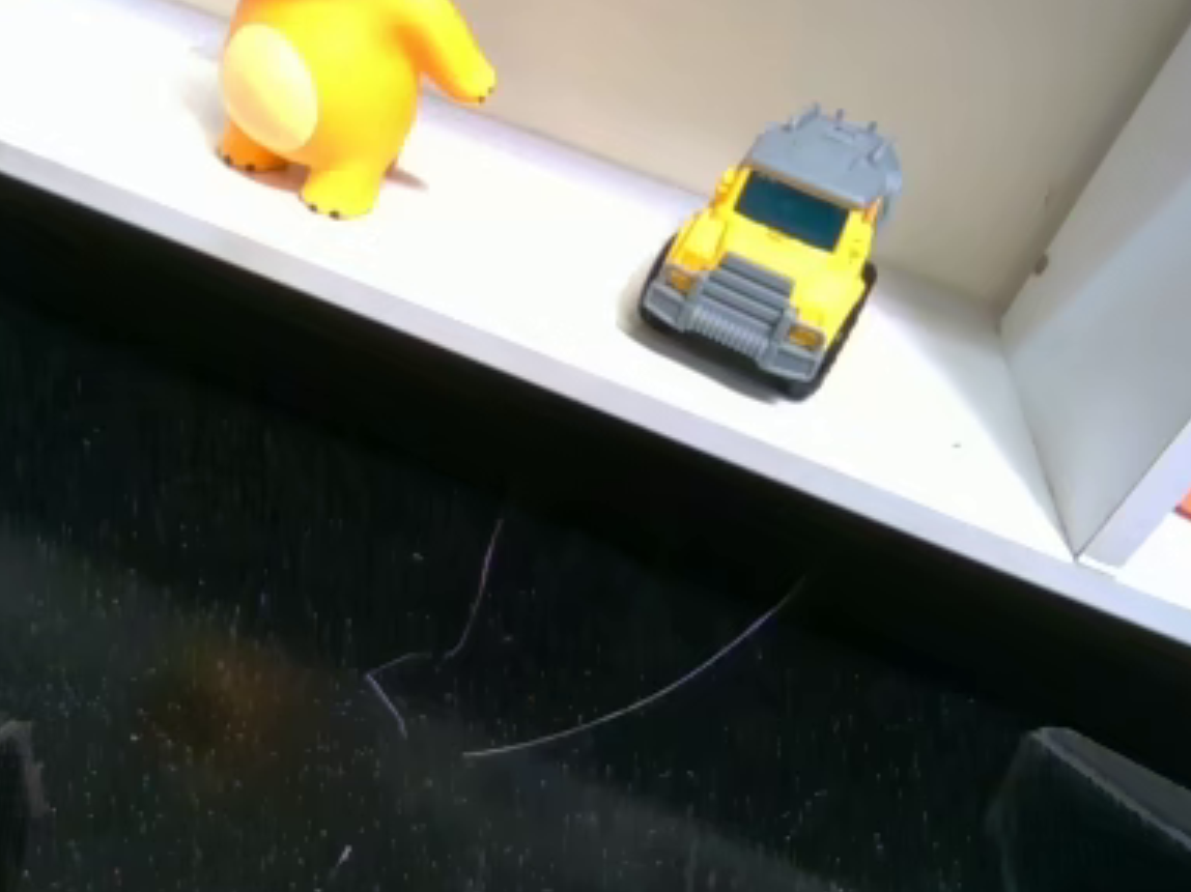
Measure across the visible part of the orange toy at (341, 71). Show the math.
Actual size ≈ 8.6 cm
Edges: (222, 71), (492, 71)
Apparent size = 492 - 222 = 270 px
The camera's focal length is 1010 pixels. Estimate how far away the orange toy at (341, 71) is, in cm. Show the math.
Distance from the camera = focal length * actual size / apparent size = 1010 * 8.6 / 270 = 32.2 cm
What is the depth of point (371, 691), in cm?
30.2
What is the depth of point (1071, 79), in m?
0.38
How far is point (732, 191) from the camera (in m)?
0.30
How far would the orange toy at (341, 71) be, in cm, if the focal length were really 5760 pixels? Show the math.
Distance from the camera = focal length * actual size / apparent size = 5760 * 8.6 / 270 = 183.5 cm
